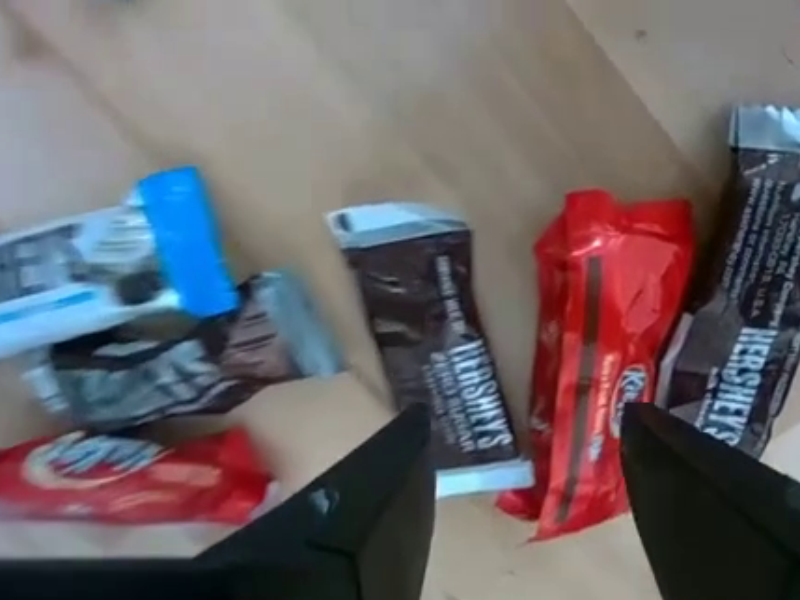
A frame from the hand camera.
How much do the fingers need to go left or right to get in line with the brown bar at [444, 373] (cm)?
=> 2.0 centimetres to the left
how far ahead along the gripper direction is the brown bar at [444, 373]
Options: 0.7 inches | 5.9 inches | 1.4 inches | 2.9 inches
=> 1.4 inches
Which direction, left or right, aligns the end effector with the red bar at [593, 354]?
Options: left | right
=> right
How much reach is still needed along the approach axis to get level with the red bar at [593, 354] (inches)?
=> 0.8 inches
